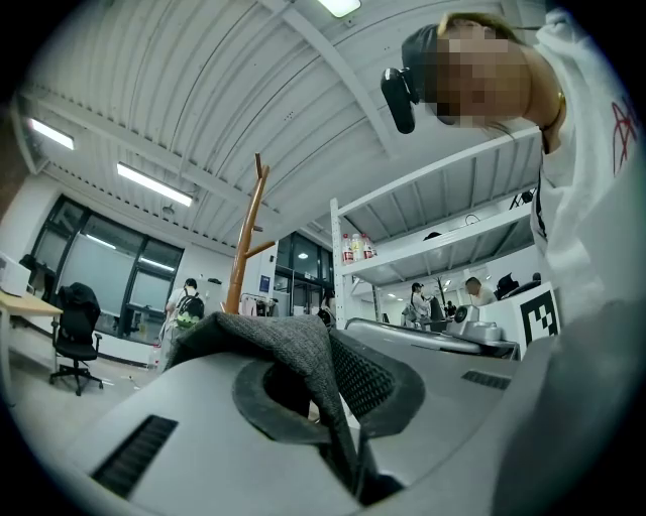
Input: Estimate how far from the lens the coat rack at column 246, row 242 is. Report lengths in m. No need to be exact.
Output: It's roughly 0.40 m from the lens.
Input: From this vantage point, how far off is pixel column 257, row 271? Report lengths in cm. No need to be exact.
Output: 388 cm from the camera.
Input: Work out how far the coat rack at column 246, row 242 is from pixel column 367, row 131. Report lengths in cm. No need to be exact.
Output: Around 178 cm, point to point.
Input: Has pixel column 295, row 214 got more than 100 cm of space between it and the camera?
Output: yep
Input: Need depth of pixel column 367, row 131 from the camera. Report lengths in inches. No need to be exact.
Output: The depth is 53 in.
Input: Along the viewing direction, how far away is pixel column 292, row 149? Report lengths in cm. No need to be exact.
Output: The camera is 155 cm from pixel column 292, row 149.
